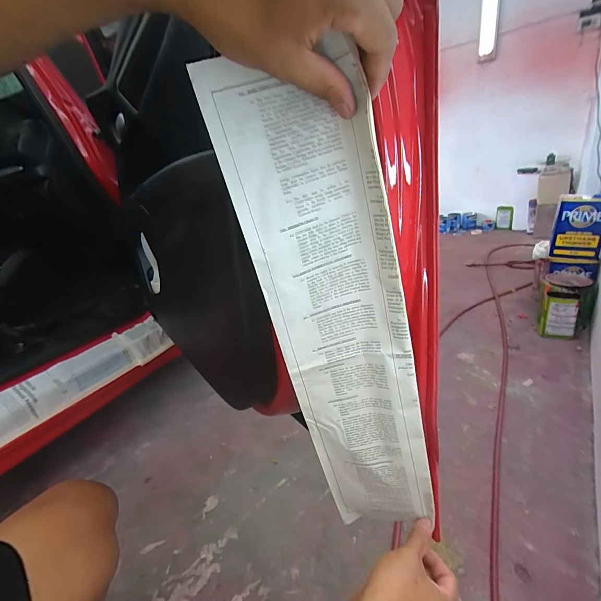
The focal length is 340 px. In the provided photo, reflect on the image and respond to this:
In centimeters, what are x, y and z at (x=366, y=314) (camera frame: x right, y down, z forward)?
(6.4, 1.3, 33.1)

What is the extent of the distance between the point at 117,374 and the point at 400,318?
98.7 cm

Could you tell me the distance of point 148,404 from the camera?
4.273ft

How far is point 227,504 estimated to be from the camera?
2.787 ft

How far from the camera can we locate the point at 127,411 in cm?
129.3

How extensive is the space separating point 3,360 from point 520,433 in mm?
1481

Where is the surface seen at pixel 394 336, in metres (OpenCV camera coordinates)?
(0.090, 0.034, 0.326)

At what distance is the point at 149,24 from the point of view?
0.378 meters

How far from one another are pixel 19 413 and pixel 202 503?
1.674 ft

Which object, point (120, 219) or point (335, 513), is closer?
point (335, 513)

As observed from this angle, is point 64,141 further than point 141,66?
Yes

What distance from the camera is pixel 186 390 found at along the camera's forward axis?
1.285 metres

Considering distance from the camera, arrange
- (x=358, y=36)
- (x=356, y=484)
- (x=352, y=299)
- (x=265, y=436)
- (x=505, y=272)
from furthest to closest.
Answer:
1. (x=505, y=272)
2. (x=265, y=436)
3. (x=356, y=484)
4. (x=352, y=299)
5. (x=358, y=36)

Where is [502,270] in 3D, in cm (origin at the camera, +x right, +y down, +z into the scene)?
(124.0, -18.5, 209.9)

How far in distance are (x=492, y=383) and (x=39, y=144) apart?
1.638 m

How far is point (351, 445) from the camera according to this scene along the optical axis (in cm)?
39.0

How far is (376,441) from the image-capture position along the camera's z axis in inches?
15.25

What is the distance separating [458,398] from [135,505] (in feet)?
3.232

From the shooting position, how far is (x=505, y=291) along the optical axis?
189.7 centimetres

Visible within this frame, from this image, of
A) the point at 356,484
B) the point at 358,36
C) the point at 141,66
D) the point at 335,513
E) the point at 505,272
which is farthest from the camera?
the point at 505,272

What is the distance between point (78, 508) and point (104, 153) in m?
0.997

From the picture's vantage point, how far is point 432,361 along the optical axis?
1.227 feet

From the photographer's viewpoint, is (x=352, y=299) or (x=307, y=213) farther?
(x=352, y=299)
